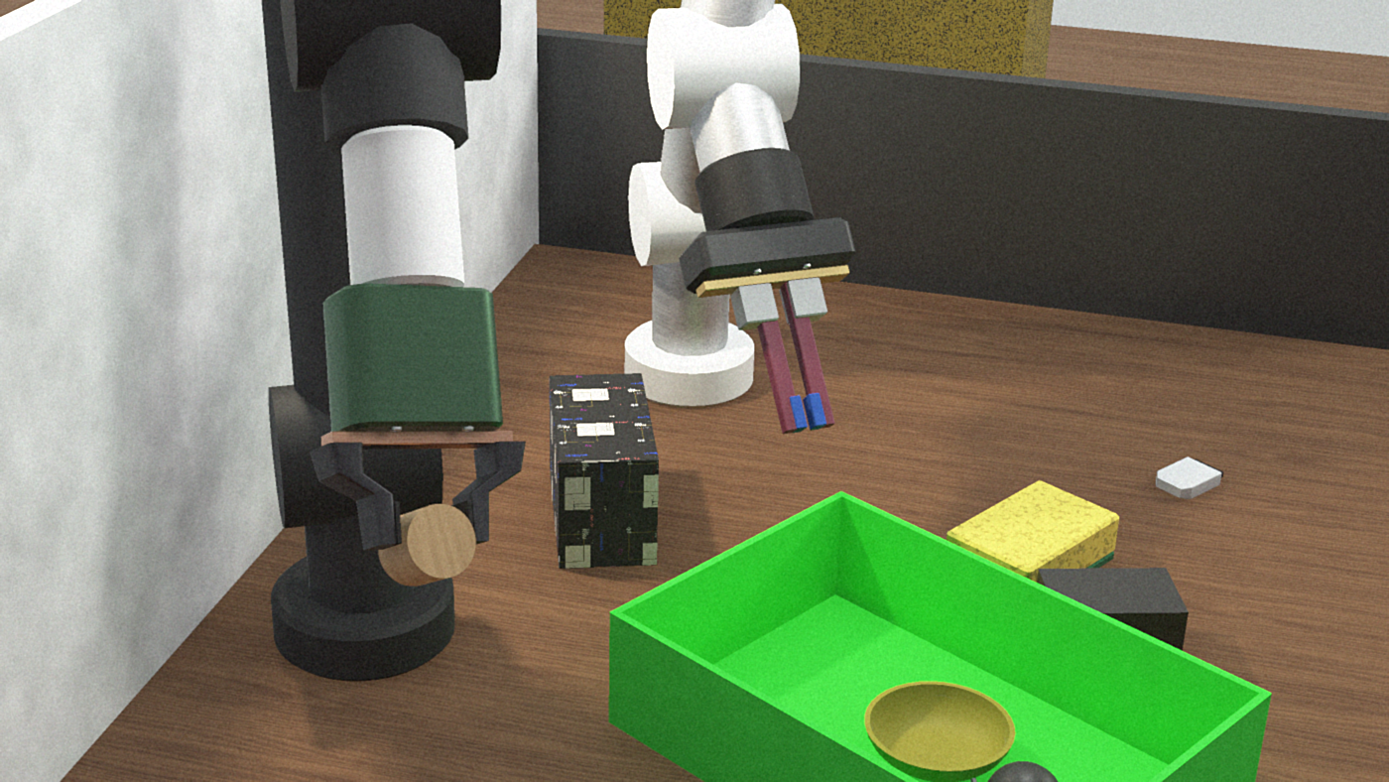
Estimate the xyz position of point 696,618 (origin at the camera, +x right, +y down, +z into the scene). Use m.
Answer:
(0.001, 0.134, 1.170)

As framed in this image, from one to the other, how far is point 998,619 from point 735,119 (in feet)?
1.147

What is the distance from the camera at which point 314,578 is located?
46.59 inches

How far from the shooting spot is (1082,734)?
1.144 metres

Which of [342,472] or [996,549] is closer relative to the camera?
[342,472]

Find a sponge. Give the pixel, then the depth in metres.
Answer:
(1041, 532), 1.287 metres

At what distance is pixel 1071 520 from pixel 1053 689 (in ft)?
0.550

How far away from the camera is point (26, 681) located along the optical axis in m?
1.039

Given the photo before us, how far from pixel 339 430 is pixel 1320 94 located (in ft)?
15.339

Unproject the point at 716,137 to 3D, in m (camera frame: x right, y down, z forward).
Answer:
(0.014, -0.159, 1.254)

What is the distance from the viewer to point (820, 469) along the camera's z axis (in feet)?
4.677

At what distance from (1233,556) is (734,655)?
362 mm

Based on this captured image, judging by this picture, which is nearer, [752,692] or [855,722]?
[752,692]

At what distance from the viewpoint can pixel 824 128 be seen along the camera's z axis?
170.4cm

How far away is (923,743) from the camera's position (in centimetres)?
112.1

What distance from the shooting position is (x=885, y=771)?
0.994 meters

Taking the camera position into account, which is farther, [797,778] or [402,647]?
[402,647]

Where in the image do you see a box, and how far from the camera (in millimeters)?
(602, 470), 1267 millimeters

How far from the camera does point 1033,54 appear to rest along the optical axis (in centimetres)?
315.7
